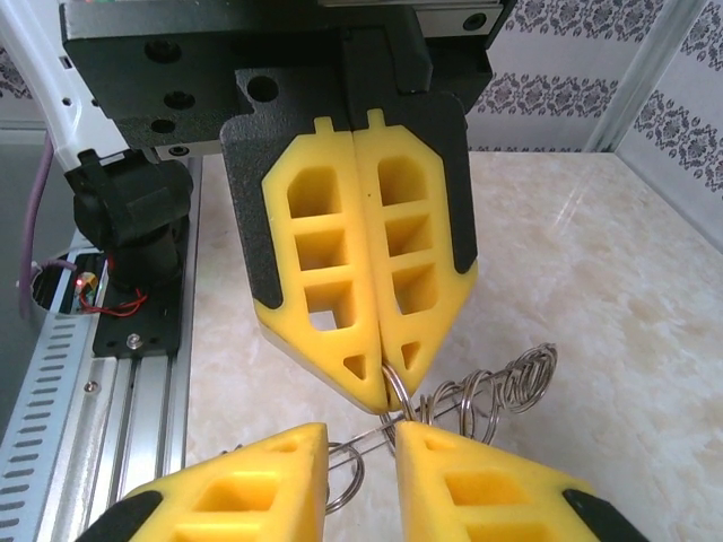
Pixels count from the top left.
Question: distance camera the spot at (354, 258)
I need it in cm. Number only.
Answer: 9.4

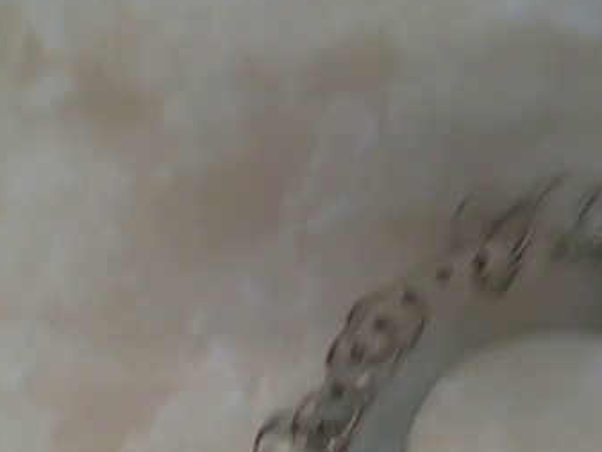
Question: distance camera the spot at (317, 338)
I need it in cm. Number only.
Answer: 20.7

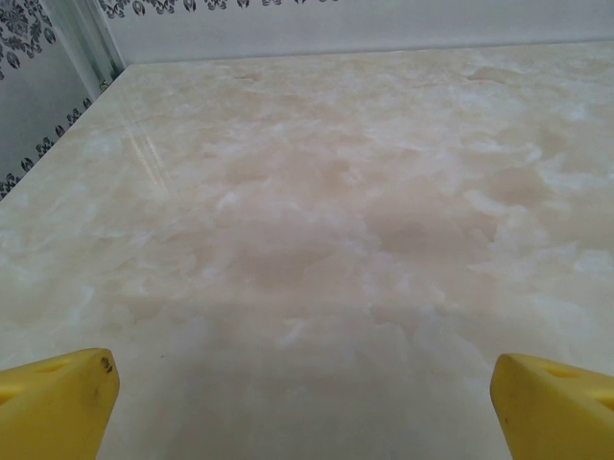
Question: distance camera the spot at (158, 430)
I need it in cm. Number only.
Answer: 15.4

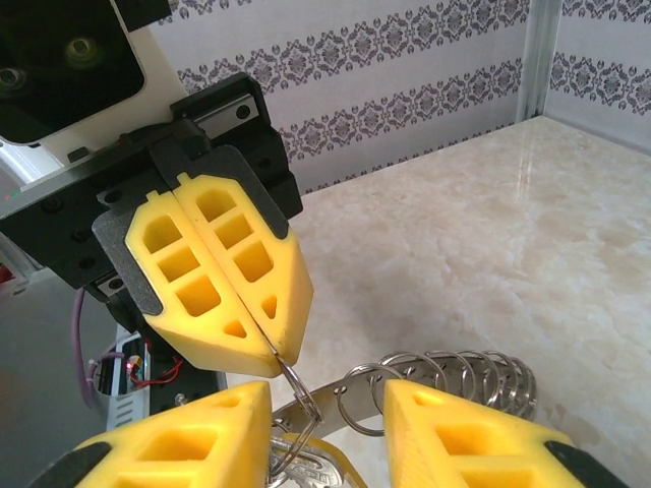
Question: distance camera the spot at (135, 148)
I need it in cm. Number only.
Answer: 13.7

